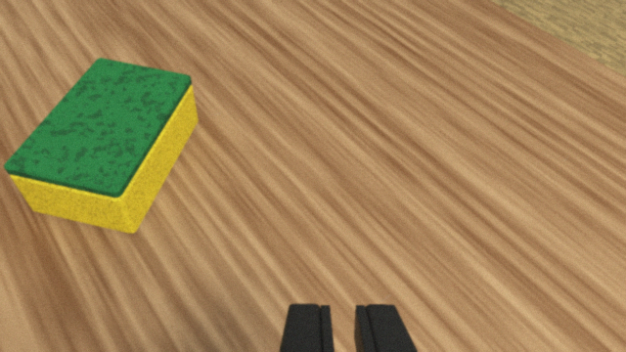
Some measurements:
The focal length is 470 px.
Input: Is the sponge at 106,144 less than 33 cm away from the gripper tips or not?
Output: Yes.
